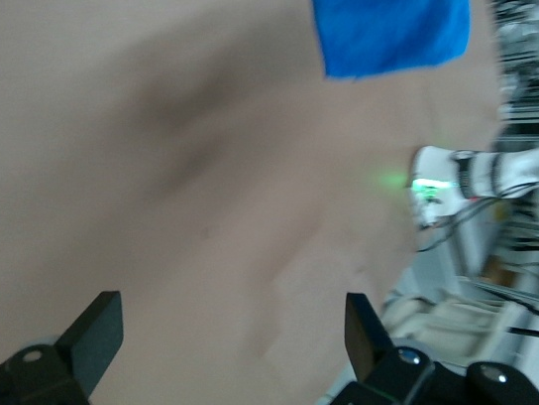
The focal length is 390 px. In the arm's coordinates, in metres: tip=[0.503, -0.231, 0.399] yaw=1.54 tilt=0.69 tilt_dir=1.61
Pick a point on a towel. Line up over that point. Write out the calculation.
Towel: at (389, 12)
Spot straight below the gripper: (43, 213)
Error right in the picture ≈ 0.248 m
Error up in the picture ≈ 0.205 m
Picture right, in the arm's axes = (cos(yaw), sin(yaw)) = (cos(1.54), sin(1.54)) = (0.031, 1.000)
Picture up, in the arm's axes = (-sin(yaw), cos(yaw)) = (-1.000, 0.031)
Move = error right · picture right + error up · picture up = 0.248 · (0.031, 1.000) + 0.205 · (-1.000, 0.031) = (-0.197, 0.254) m
New position = tip + move = (0.503, -0.231) + (-0.197, 0.254) = (0.306, 0.023) m
Distance to move = √((-0.197)² + 0.254²) = 0.321 m
Lined up to begin with (within 0.02 m)? 0.321 ≥ 0.02, so no
